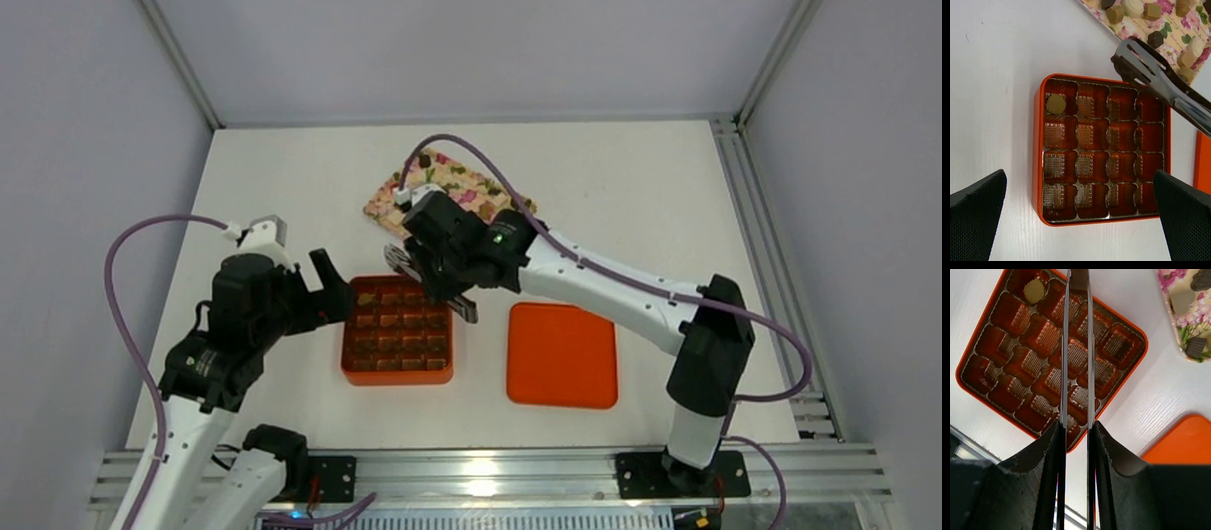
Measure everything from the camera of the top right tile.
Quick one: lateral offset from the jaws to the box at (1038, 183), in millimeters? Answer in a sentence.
To be in line with the box at (1038, 183), the fingertips should slide 49 millimeters to the left.
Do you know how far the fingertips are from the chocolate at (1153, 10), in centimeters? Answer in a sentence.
Right now, the chocolate at (1153, 10) is 34.2 centimeters from the gripper tips.
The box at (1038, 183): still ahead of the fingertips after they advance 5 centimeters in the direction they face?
Yes.
